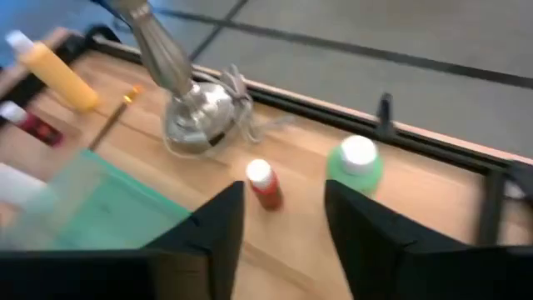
left or right of the gripper, the green bottle at <354, 159>? Answer: right
The distance from the gripper fingertips to the small red white-capped bottle at <261, 176> is what (millimeters)? Answer: approx. 190 mm
How far forward must the end effector still travel before its fingertips draw level with the green bottle at <354, 159> (millimeters)? Answer: approx. 110 mm
